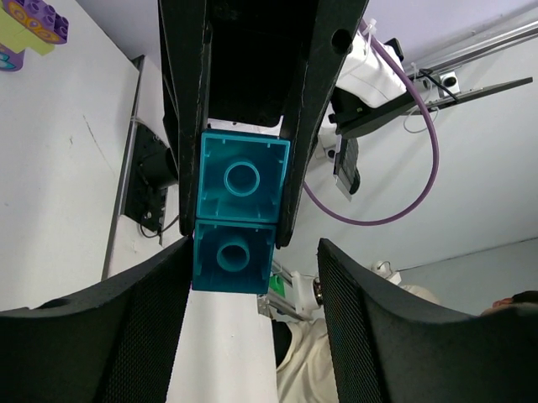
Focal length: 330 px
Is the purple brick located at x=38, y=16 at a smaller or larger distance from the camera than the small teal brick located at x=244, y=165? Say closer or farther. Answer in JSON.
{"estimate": "farther"}
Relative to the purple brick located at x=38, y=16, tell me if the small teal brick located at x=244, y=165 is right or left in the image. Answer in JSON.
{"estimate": "right"}
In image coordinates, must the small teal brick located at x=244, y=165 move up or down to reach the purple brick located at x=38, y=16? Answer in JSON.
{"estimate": "up"}
